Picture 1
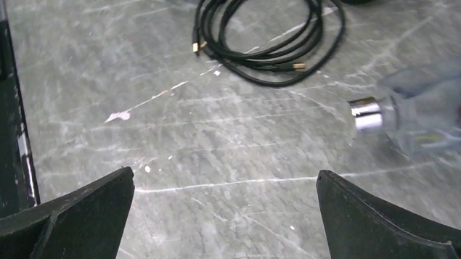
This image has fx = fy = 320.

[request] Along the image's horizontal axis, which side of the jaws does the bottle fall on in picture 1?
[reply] right
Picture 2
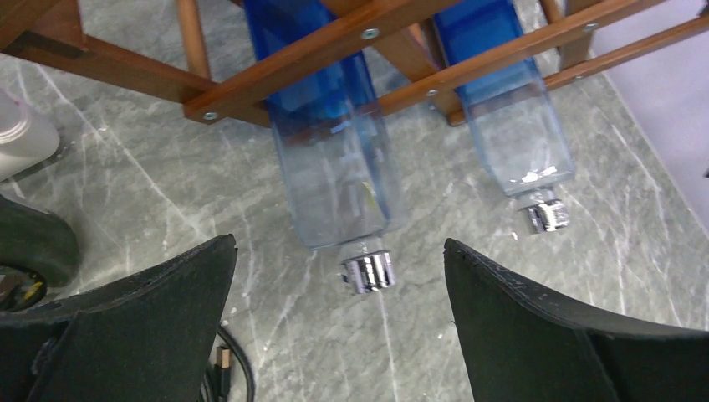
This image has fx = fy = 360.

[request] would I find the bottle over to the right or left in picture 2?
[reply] right
